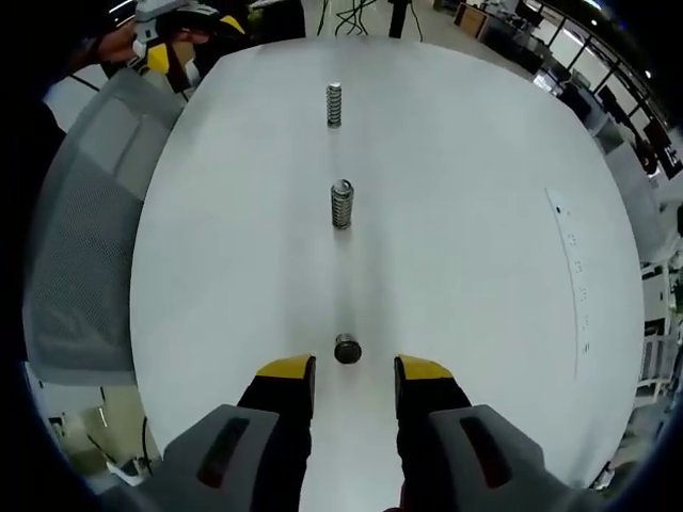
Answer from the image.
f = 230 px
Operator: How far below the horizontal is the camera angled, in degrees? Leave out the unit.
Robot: 74
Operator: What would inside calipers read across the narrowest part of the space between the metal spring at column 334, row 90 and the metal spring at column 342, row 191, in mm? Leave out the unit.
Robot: 118
